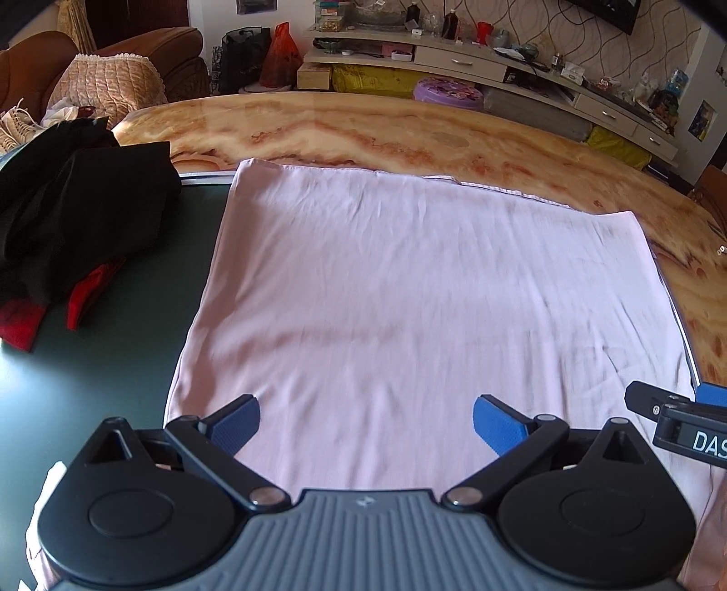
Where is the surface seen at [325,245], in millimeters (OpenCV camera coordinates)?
(-34, -56, 268)

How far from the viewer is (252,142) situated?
379 mm

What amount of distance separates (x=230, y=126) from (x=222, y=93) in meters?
1.512

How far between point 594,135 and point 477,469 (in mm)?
2129

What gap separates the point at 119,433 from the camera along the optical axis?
7.3 centimetres

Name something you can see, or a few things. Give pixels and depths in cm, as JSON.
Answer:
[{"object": "glossy marble-patterned table", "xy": [409, 132], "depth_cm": 41.6}, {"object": "pale pink cloth", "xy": [409, 296], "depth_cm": 25.0}, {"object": "dark green mat", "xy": [114, 364], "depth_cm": 19.8}]

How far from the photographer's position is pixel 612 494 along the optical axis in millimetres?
49

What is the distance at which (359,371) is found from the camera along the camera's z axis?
0.215 metres

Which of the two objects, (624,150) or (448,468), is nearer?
(448,468)

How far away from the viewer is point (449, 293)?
0.254 m

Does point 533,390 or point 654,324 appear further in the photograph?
point 654,324

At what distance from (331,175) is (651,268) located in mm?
390

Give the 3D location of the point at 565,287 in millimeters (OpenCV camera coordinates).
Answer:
(182, -24, 272)

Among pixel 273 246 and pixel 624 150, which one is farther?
pixel 624 150

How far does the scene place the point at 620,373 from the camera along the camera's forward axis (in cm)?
22.9

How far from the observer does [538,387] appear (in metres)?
0.219

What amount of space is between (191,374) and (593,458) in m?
0.215

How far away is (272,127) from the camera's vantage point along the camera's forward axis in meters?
0.402
